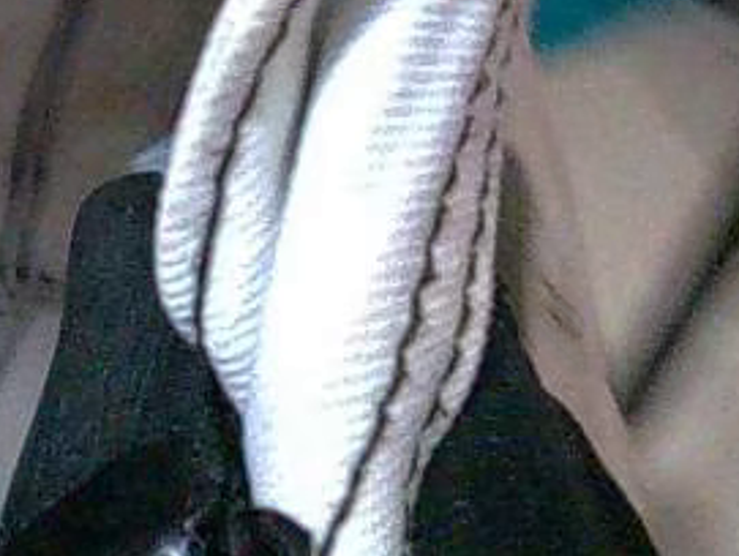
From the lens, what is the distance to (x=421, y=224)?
6.1 centimetres

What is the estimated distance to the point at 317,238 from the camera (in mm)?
60

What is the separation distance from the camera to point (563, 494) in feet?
0.205

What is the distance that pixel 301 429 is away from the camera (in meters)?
0.060

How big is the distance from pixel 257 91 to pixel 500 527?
0.026m

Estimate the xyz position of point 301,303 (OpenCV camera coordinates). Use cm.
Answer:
(-0.4, 0.1, 6.0)

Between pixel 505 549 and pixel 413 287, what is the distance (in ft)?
0.045

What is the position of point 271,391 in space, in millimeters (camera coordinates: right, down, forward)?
(-5, 6, 61)

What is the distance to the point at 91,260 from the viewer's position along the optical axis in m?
0.068

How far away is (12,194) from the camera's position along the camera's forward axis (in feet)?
0.435

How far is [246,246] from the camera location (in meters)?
0.061

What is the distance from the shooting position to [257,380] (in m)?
0.062

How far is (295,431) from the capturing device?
60mm

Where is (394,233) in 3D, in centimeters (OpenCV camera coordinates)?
(0.1, -0.2, 6.0)
